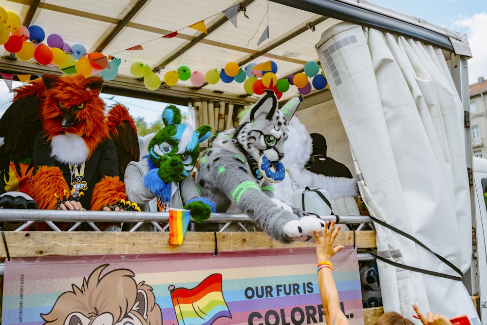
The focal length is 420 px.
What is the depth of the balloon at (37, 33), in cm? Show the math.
Edge pixels: (36, 25), (36, 43)
Actual size ≈ 14.9 cm
Apparent size = 43 - 25 = 18 px
Depth = focal length · actual size / apparent size = 420 · 14.9 / 18 = 347.7 cm
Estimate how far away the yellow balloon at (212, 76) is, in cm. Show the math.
Edge pixels: (212, 68), (212, 84)
Actual size ≈ 16.2 cm
Apparent size = 84 - 68 = 16 px
Depth = focal length · actual size / apparent size = 420 · 16.2 / 16 = 425.2 cm
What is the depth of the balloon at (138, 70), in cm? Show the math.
Edge pixels: (137, 61), (137, 78)
Actual size ≈ 16.3 cm
Apparent size = 78 - 61 = 17 px
Depth = focal length · actual size / apparent size = 420 · 16.3 / 17 = 402.7 cm
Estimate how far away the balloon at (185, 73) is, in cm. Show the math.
Edge pixels: (183, 65), (183, 80)
Actual size ≈ 15.8 cm
Apparent size = 80 - 65 = 15 px
Depth = focal length · actual size / apparent size = 420 · 15.8 / 15 = 442.4 cm
